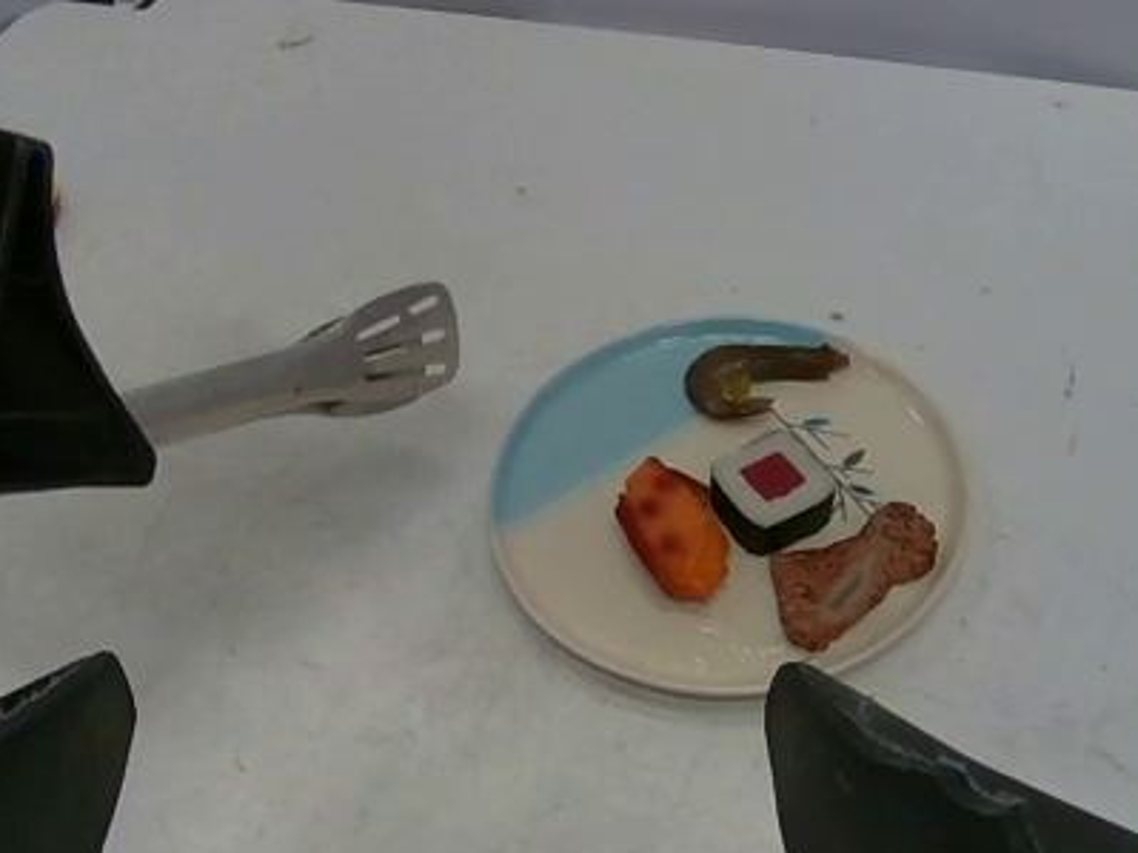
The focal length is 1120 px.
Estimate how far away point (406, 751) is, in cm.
46.3
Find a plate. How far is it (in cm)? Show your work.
Location: (614, 412)
Edges: (494, 506), (965, 506)
Size in the image = 965 - 494 = 471 px
Physical size ~ 20.5 cm
Depth = focal length * physical size / size in the image = 1120 * 20.5 / 471 = 48.7 cm
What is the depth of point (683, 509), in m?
0.472
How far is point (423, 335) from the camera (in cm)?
45.7
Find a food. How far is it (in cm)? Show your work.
Location: (671, 526)
Edges: (635, 550), (711, 511)
Size in the image = sqrt((711 - 635)**2 + (550 - 511)**2) = 85 px
Physical size ~ 3.6 cm
Depth = focal length * physical size / size in the image = 1120 * 3.6 / 85 = 47.4 cm
